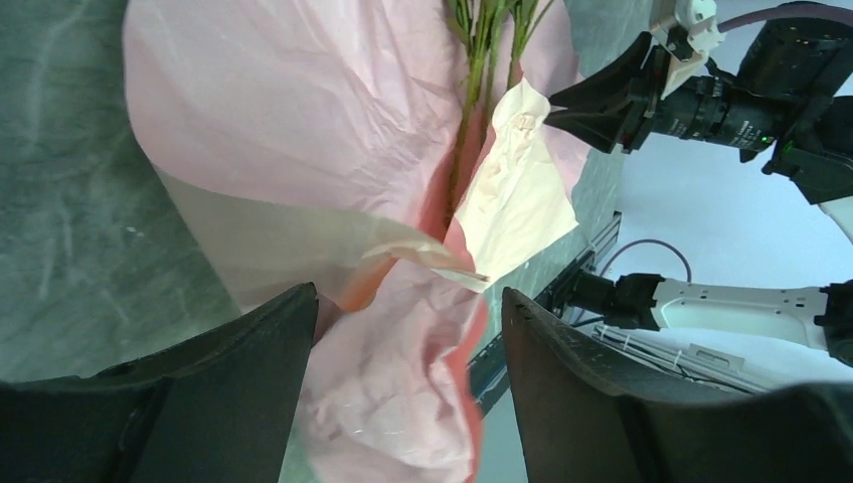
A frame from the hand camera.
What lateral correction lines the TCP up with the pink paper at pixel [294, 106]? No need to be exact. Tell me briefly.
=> Something like 7 cm left.
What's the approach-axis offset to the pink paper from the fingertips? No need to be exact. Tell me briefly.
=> Around 12 cm forward.
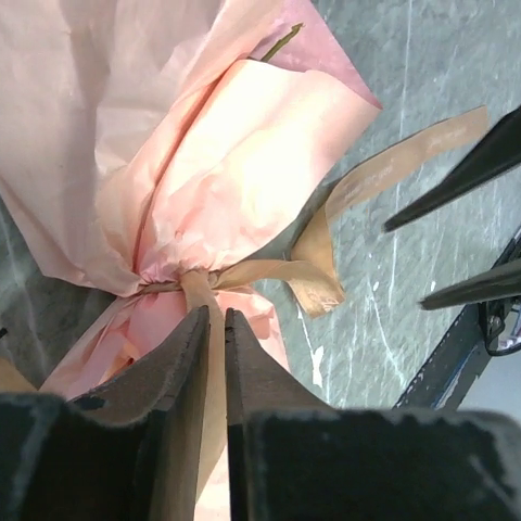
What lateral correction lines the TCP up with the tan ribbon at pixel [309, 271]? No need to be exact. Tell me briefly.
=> Something like 5 cm right.
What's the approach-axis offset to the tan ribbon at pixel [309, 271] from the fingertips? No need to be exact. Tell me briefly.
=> Around 9 cm forward.
